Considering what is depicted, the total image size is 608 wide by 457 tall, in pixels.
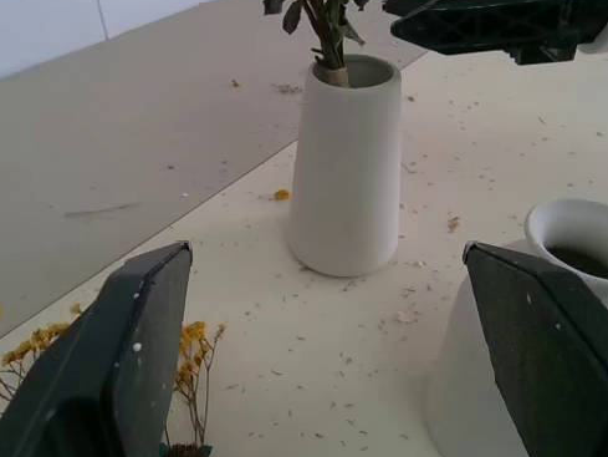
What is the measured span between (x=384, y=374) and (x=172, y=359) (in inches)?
9.19

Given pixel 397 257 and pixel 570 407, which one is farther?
pixel 397 257

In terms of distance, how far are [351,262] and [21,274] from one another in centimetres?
24.4

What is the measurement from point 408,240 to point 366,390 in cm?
13.5

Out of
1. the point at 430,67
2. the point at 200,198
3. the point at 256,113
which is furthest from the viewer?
the point at 430,67

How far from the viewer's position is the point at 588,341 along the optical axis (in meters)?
0.069

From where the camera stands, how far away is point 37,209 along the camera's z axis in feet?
1.339

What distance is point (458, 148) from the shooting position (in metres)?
0.480

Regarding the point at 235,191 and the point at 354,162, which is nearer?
the point at 354,162

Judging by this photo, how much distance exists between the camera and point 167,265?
86 millimetres

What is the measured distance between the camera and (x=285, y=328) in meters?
0.325

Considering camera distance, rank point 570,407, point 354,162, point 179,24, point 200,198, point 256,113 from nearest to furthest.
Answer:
point 570,407 < point 354,162 < point 200,198 < point 256,113 < point 179,24

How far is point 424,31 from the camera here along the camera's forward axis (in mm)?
228

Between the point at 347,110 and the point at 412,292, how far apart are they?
5.58 inches

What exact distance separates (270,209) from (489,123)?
261 millimetres

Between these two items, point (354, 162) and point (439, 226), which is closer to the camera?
point (354, 162)

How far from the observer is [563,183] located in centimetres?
43.9

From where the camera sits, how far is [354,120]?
0.279 metres

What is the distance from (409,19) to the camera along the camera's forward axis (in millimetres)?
225

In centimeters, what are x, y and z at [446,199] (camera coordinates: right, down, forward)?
(12.1, -2.4, 42.1)

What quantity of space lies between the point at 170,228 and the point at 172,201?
0.035 metres

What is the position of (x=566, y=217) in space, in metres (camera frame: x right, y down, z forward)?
(0.107, -0.005, 0.204)

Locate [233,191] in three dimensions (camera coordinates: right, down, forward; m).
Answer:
(-0.063, -0.033, 0.431)
